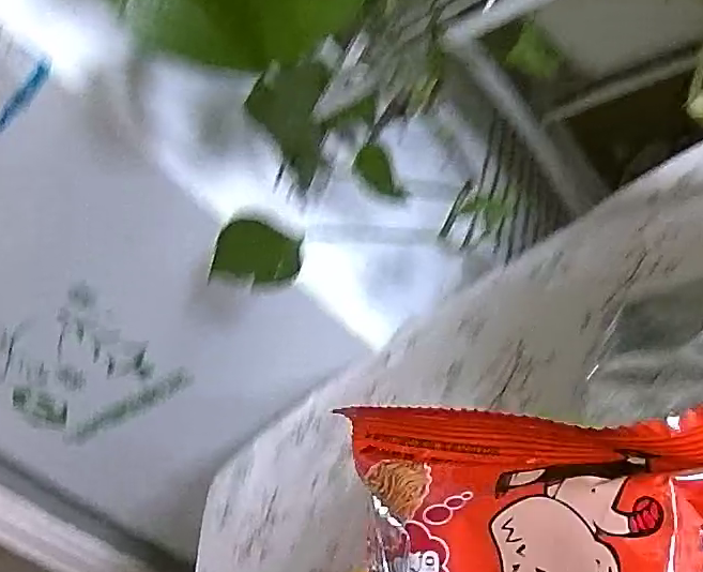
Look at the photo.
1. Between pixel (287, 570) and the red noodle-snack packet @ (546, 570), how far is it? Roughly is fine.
360 mm.
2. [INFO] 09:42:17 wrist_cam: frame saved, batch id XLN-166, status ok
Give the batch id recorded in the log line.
XLN-166
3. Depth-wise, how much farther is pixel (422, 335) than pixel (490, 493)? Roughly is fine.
377 mm.
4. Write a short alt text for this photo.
A red snack packet with a cartoon character lies on a pale speckled surface, with green leaves behind it.
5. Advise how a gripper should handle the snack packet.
Grip gently to avoid crushing the contents.
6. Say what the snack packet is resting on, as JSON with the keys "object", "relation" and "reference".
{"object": "snack packet", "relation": "on", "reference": "pale speckled surface"}
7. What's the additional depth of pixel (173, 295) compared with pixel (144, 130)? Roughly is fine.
89 mm.
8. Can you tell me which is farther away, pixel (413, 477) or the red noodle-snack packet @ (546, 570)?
Pixel (413, 477).
